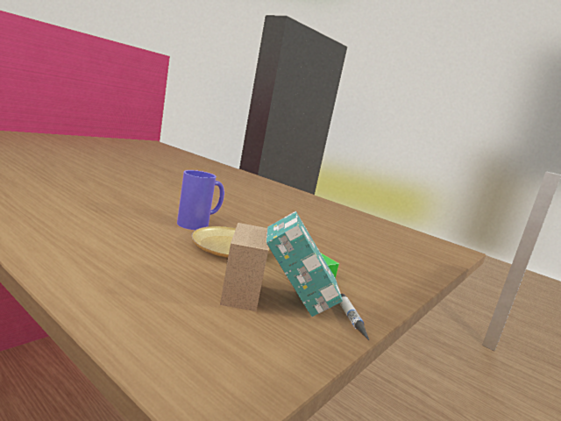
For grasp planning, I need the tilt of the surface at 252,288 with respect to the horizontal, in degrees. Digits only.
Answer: 90
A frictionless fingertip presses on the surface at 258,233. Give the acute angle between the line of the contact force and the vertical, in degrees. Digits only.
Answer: 0
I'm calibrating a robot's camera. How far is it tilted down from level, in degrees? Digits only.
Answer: 14
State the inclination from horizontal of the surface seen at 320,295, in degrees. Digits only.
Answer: 90
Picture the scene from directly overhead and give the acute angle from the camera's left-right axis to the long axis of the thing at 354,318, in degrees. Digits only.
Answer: 80
